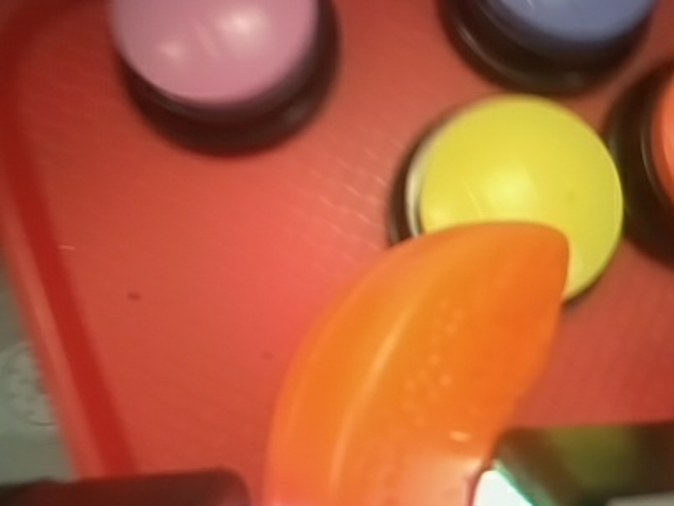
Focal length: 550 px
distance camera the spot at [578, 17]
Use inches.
7.6 in.
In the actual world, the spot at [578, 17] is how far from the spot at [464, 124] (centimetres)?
5.7 cm.
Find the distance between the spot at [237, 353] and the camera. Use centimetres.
21.2 cm.
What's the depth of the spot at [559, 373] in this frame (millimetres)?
207 mm.
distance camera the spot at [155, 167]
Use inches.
8.8 in.
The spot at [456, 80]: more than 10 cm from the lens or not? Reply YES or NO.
YES.
